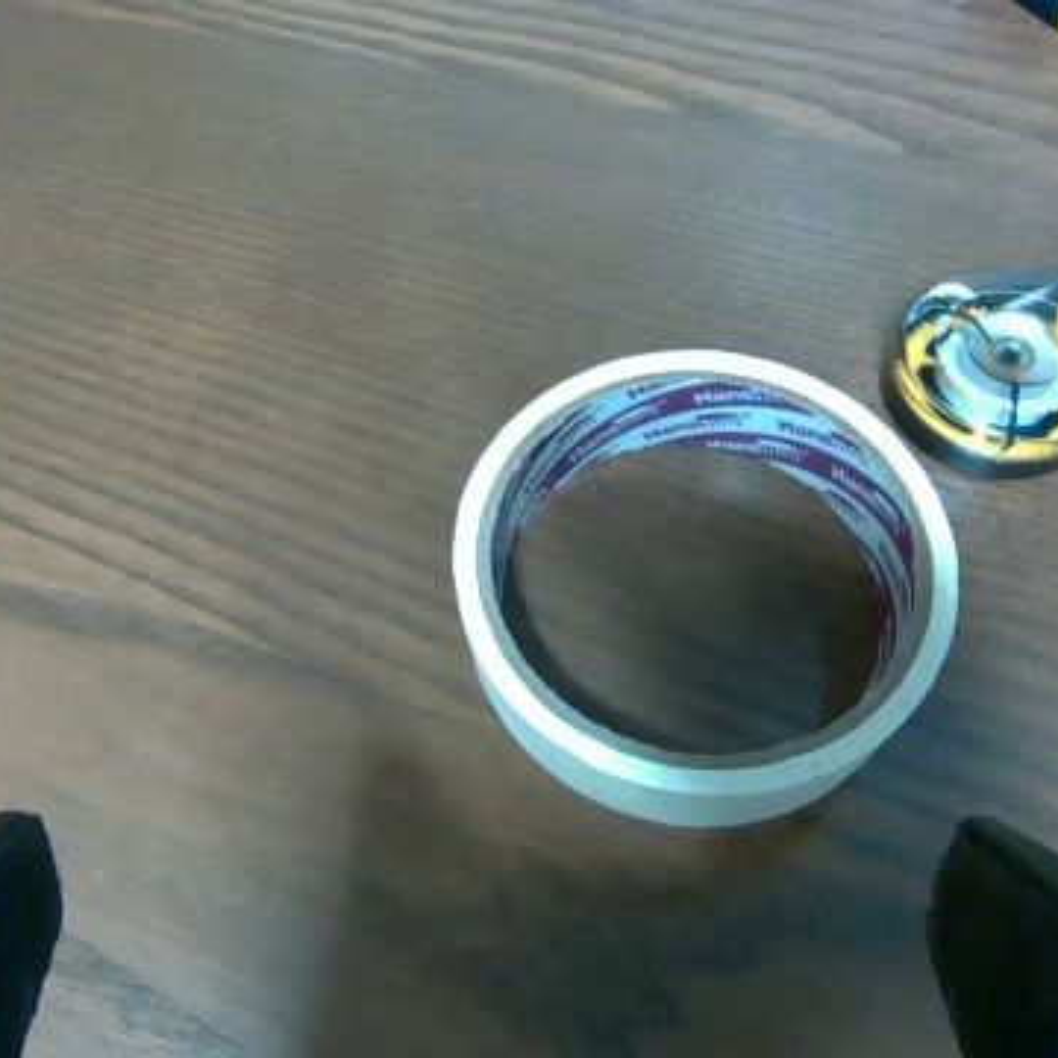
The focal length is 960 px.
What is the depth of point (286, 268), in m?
0.249
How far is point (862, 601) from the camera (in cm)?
19.2
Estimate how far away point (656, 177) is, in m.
0.253
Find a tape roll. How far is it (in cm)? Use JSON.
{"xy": [697, 398], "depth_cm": 19.7}
